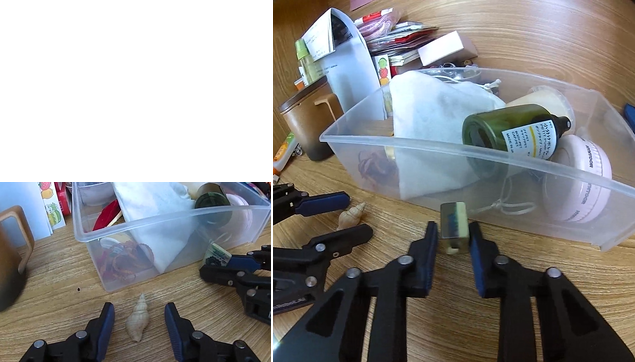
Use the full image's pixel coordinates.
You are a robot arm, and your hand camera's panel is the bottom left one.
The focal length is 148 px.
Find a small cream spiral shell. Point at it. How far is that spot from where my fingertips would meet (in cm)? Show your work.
Where the fingertips would meet: at (139, 308), depth ≈ 13.1 cm
Small cream spiral shell: at (137, 320), depth ≈ 11.3 cm
Forward = object depth - fingertip depth = 11.3 - 13.1 = -1.8 cm
Right of the fingertips ≈ -0.2 cm
Down from the fingertips ≈ 0.6 cm
Distance = √(forward² + right² + down²) = √((-1.8)² + (-0.2)² + 0.6²) = 1.9 cm
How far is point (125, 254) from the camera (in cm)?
10.4
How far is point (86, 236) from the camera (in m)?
0.078
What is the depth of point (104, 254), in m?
0.095
